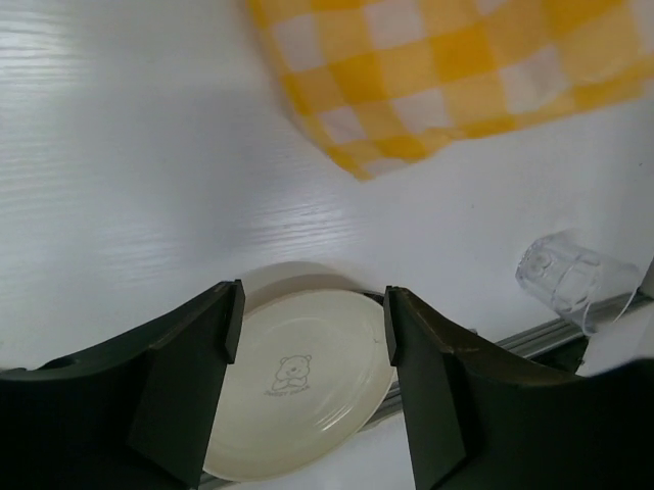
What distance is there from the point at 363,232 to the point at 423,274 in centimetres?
9.2

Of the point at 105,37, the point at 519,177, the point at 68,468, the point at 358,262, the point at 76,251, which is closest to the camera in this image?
the point at 68,468

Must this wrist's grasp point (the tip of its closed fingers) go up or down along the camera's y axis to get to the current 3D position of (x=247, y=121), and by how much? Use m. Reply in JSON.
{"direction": "up", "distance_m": 0.094}

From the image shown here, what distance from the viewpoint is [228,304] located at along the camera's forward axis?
0.467 feet

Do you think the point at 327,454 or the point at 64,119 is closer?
the point at 64,119

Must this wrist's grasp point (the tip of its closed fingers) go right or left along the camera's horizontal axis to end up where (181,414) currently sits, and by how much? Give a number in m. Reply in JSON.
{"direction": "left", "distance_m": 0.030}

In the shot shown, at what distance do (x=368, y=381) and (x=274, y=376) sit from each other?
3.91 inches

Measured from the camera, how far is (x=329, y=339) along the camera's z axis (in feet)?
1.178

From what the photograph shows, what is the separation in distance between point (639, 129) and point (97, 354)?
22.27 inches

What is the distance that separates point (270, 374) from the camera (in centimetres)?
34.2

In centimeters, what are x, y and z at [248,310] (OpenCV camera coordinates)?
(-6.0, 4.8, 30.8)

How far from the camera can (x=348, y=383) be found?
0.395m

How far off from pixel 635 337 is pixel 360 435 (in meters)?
0.589

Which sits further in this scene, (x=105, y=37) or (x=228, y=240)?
(x=228, y=240)

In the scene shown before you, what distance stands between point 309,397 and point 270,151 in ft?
0.780

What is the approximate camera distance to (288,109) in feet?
0.828

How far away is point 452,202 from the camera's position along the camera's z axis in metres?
0.359

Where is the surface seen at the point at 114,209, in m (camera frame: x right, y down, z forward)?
(-0.124, -0.023, 0.233)

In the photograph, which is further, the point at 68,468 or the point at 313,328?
the point at 313,328

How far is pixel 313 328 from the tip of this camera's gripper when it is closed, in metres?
0.200

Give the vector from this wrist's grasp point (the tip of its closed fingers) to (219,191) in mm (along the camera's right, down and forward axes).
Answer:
(-63, -53, 107)

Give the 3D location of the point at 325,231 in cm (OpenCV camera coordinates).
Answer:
(-0.1, -1.3, 30.9)

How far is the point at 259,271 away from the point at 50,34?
7.07 inches

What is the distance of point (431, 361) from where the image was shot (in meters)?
0.091

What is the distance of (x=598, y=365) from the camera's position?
0.688 meters

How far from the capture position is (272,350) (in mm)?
332

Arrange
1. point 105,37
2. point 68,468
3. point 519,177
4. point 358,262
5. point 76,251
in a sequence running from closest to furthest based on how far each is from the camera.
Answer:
point 68,468 → point 105,37 → point 76,251 → point 358,262 → point 519,177
